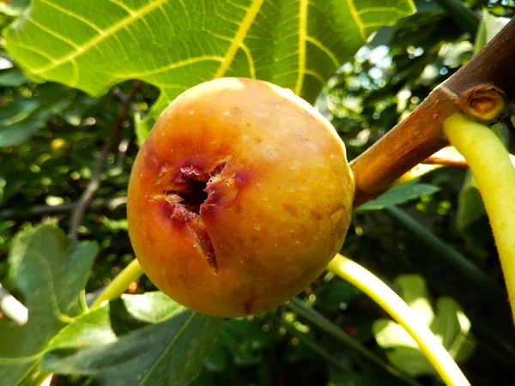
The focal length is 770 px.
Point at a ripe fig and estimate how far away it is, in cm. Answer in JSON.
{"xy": [239, 196], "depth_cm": 14.4}
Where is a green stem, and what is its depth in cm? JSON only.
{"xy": [120, 283], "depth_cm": 18.9}
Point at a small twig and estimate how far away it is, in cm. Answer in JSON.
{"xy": [101, 165], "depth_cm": 33.9}
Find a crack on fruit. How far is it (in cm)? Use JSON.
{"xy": [193, 204], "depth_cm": 15.3}
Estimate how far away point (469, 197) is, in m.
0.220
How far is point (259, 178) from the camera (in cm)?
14.4
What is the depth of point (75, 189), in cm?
42.6
